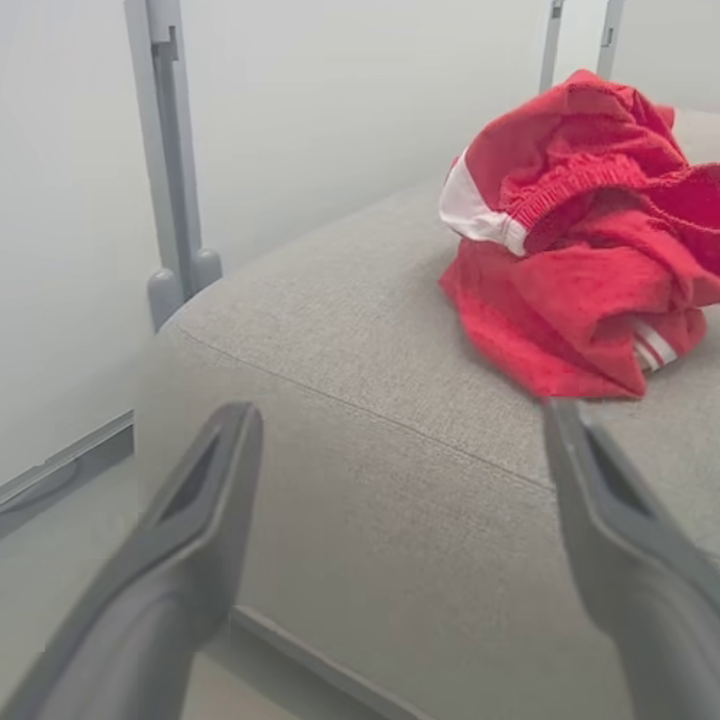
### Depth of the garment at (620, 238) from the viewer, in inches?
16.5 inches

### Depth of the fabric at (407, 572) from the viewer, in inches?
17.3 inches

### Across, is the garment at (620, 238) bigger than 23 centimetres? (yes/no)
no

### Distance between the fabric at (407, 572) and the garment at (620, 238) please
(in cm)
23.9 centimetres

